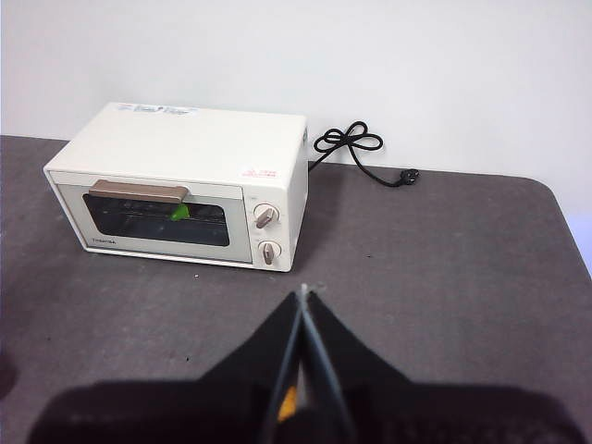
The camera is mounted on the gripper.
Going straight from the eggplant at <178, 213> to pixel <122, 208> covers 9.2cm.
The z-distance from the camera to pixel <270, 76> is 85.5cm.
The camera is separated from pixel <513, 254> by 75.8cm.
Of pixel <293, 15> and the oven at <180, 185>, the one in front from the camera's view is the oven at <180, 185>.
Between pixel <566, 82> and pixel <122, 208>, the one closer to the camera is pixel <122, 208>.
